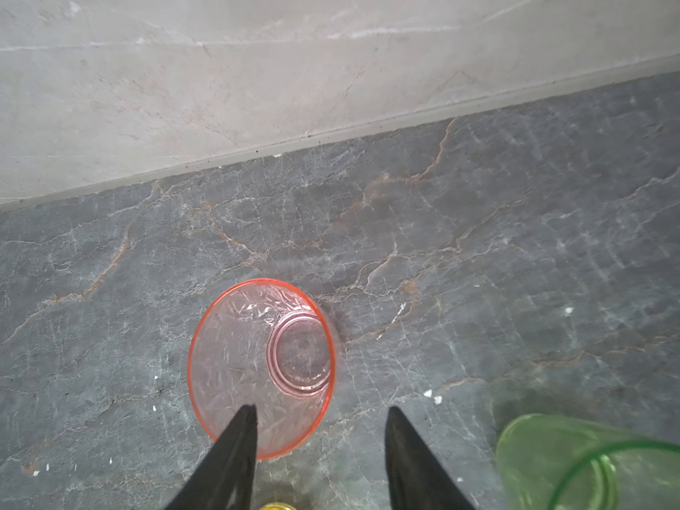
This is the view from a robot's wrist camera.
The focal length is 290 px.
the spot at pixel (448, 372) / the spot at pixel (501, 114) distance (cm): 20
the spot at pixel (388, 232) depth (from camera) (cm): 24
the spot at pixel (90, 165) depth (from camera) (cm): 30
more remote of the spot at pixel (448, 372) and the spot at pixel (58, 247): spot at pixel (58, 247)
Euclidean the spot at pixel (58, 247)–the spot at pixel (90, 165) (cm): 10
the spot at pixel (388, 232)–the spot at pixel (611, 33) distance (cm): 21
